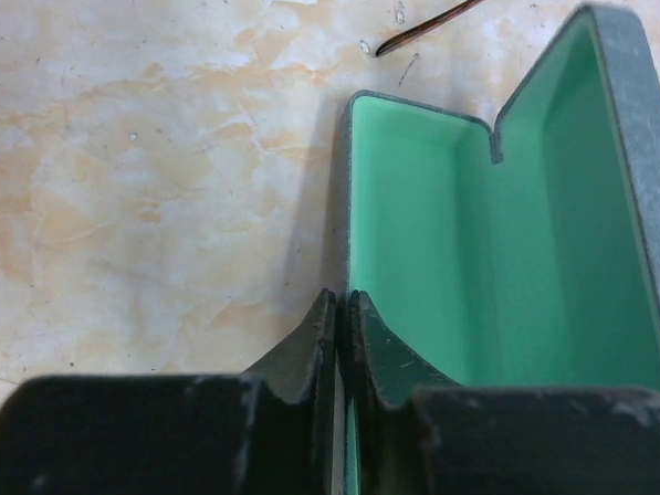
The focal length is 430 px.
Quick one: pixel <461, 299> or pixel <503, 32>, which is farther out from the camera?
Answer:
pixel <503, 32>
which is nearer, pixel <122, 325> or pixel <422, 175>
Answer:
pixel <122, 325>
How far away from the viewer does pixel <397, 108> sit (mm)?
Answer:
about 179 mm
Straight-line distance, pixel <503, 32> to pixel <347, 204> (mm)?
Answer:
about 127 mm
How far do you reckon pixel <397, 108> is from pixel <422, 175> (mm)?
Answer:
about 30 mm
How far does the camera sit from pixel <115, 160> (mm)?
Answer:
about 154 mm
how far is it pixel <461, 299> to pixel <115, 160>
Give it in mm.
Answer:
about 140 mm
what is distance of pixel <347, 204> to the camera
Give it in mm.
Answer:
about 169 mm
